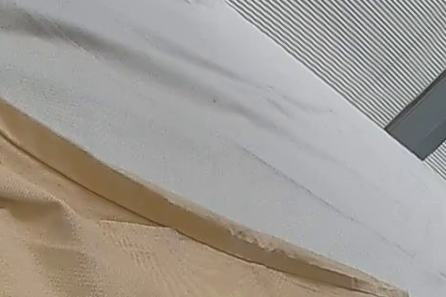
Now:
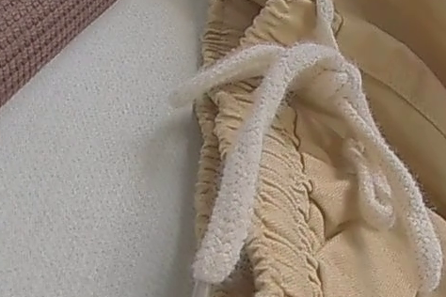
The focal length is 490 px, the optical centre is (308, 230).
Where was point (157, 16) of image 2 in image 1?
out of view
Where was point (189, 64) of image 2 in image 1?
out of view
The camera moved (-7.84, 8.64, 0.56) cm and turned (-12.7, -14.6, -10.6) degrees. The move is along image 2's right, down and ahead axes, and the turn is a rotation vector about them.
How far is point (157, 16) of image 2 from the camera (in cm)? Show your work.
In image 1: out of view, so can't triangulate
Estimated depth ≈ 14.9 cm
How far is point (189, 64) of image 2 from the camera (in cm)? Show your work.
In image 1: out of view, so can't triangulate
Estimated depth ≈ 14.9 cm
